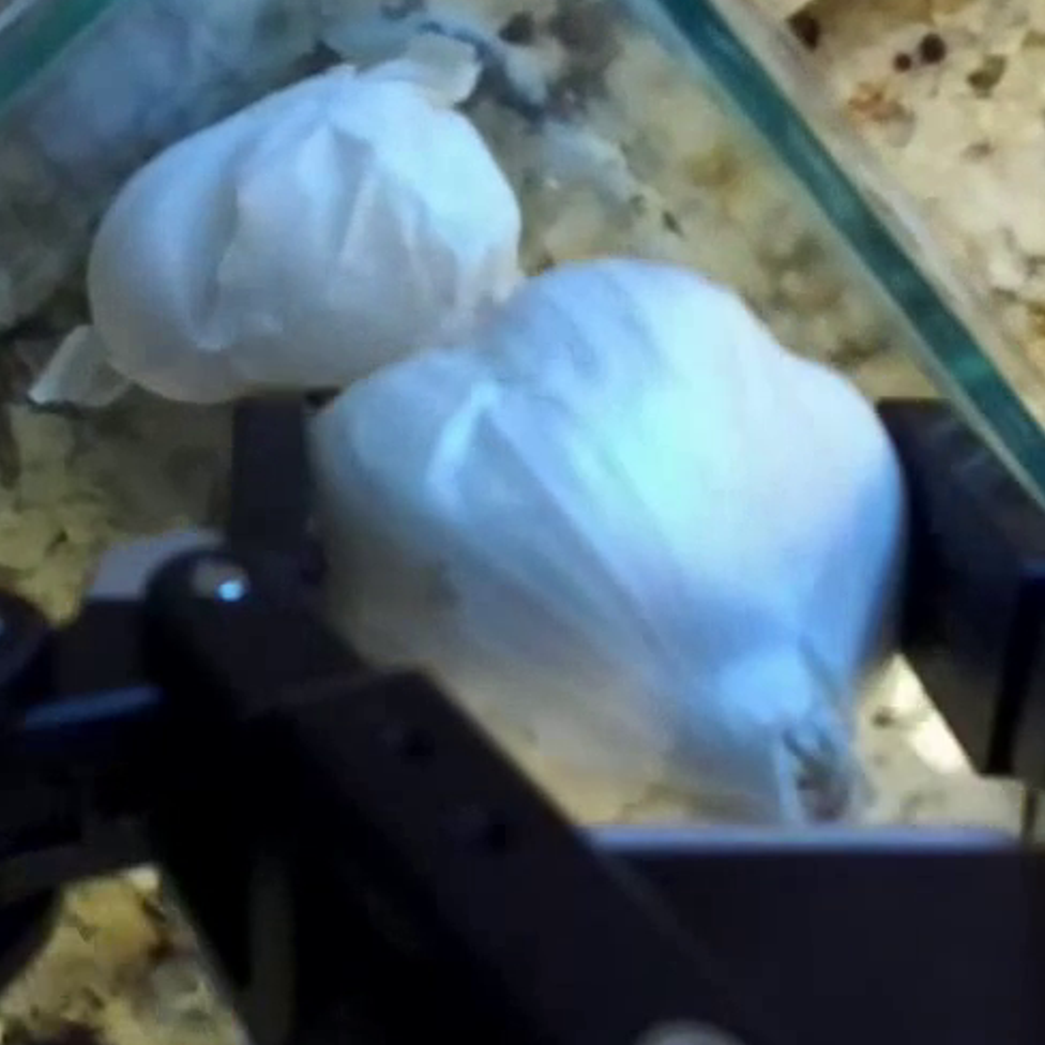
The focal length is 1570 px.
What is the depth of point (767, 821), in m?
0.132
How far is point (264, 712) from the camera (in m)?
0.100
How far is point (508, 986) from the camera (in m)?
0.074
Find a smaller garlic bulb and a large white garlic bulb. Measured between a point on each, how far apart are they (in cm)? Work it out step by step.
Smaller garlic bulb: pixel (303, 232), depth ~ 18.2 cm
Large white garlic bulb: pixel (643, 493), depth ~ 13.4 cm
Difference in the image plane ~ 3.9 cm
Depth difference = 18.2 - 13.4 = 4.8 cm
Total distance = sqrt(difference in the image plane**2 + depth difference**2) = sqrt(3.9**2 + 4.8**2) = 6.2 cm
